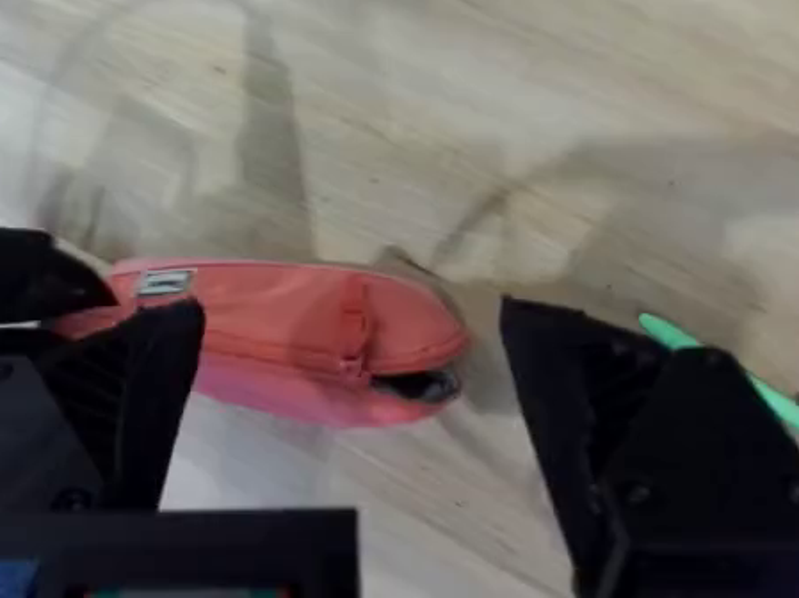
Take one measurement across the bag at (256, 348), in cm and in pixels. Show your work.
Actual span ≈ 7.9 cm
Endpoints: (246, 406), (272, 263)
Span in the image = sqrt((272 - 246)^2 + (406 - 263)^2) = 145 px
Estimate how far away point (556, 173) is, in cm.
35.0
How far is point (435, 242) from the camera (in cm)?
37.1
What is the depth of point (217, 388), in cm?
33.4
